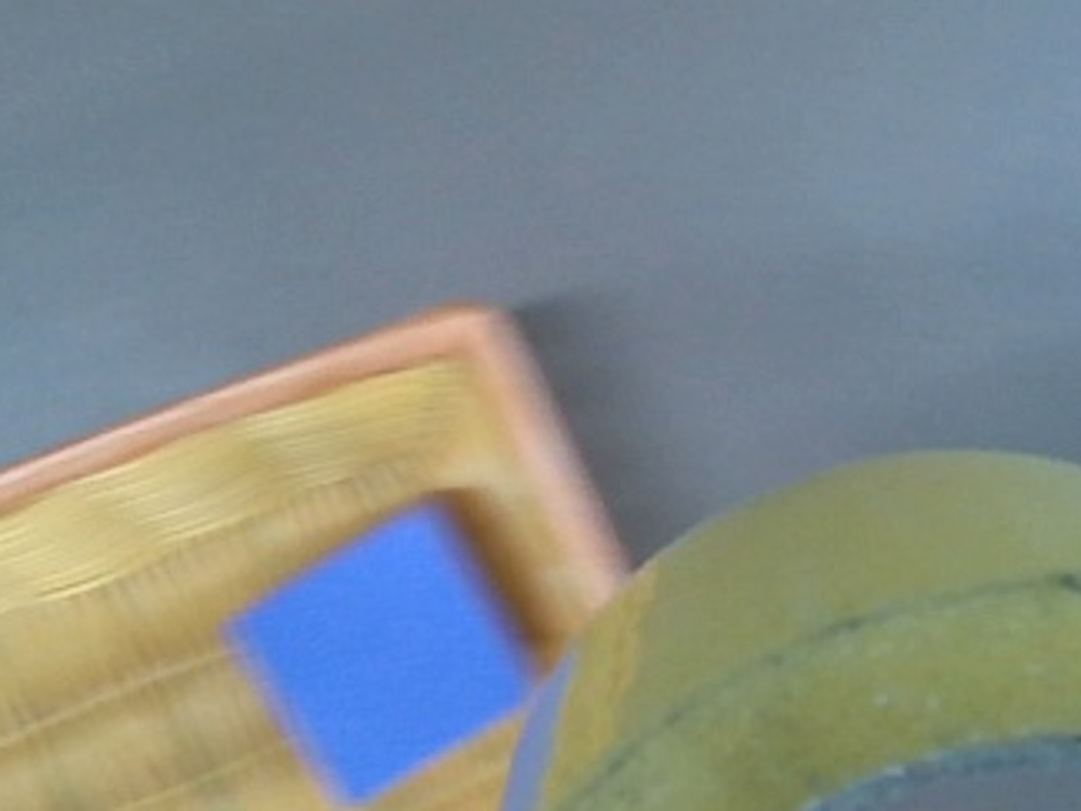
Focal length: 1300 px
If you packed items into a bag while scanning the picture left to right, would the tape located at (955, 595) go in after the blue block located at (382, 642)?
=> yes
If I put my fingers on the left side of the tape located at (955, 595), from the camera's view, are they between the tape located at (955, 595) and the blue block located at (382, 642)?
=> yes
